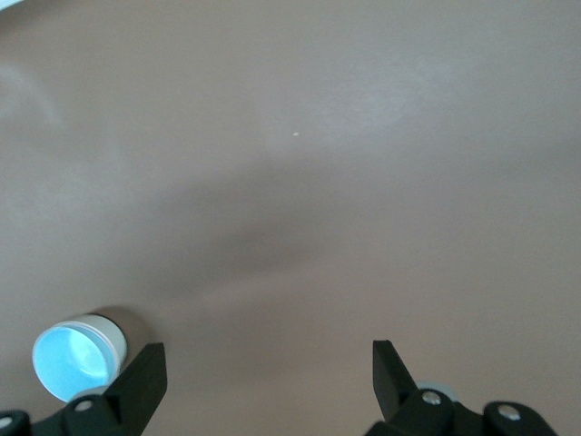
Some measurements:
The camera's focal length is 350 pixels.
Q: What's the range from the camera to pixel [421, 68]? [inches] Roughly is fine. Spell it out.
A: Seventeen inches.
Q: Of pixel [515, 78] and pixel [176, 316], which lies nearer to the camera?
A: Pixel [515, 78].
Q: Please tell me whether pixel [227, 176] or pixel [383, 378] is farther from the camera.
A: Pixel [227, 176].
